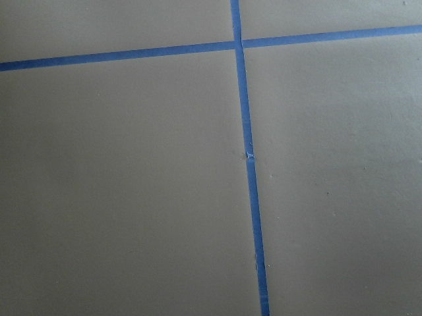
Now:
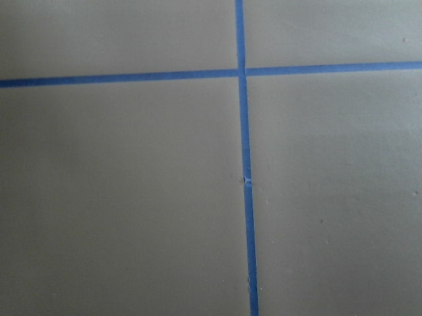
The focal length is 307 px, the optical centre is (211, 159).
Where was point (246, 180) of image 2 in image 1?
[249, 155]
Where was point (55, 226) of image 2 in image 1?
[53, 213]
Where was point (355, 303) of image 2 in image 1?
[365, 275]
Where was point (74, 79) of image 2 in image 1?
[64, 60]
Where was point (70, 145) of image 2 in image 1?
[64, 128]
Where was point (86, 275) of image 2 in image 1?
[88, 261]
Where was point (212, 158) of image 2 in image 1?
[212, 135]
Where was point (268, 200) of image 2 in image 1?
[271, 175]
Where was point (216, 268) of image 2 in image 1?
[222, 247]
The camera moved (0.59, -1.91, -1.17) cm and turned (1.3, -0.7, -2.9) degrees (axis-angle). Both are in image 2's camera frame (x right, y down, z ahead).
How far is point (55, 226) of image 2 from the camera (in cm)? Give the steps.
Same point in image 1: (53, 213)
Lens distortion: small
With the camera's turn undone = (53, 213) rotated by (-1.3, 0.7, 2.9) degrees = (54, 212)
Disparity in y = 212 - 226 = -14 px
Pixels from centre = 212 - 159 = 53 px
Depth = (focal length * move down - pixels from centre * move ahead) / disparity = (307 * (-1.91) - 53 * (-1.17)) / (-14) = (-586.37 - (-62.01)) / (-14) = -524.36 / (-14) = 37.5 cm
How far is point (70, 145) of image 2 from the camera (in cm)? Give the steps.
Same point in image 1: (64, 128)
Lens distortion: small
With the camera's turn undone = (64, 128) rotated by (-1.3, 0.7, 2.9) degrees = (70, 128)
Disparity in y = 128 - 145 = -17 px
Pixels from centre = 128 - 159 = -31 px
Depth = (focal length * move down - pixels from centre * move ahead) / disparity = (307 * (-1.91) - (-31) * (-1.17)) / (-17) = (-586.37 - 36.27) / (-17) = -622.64 / (-17) = 36.6 cm
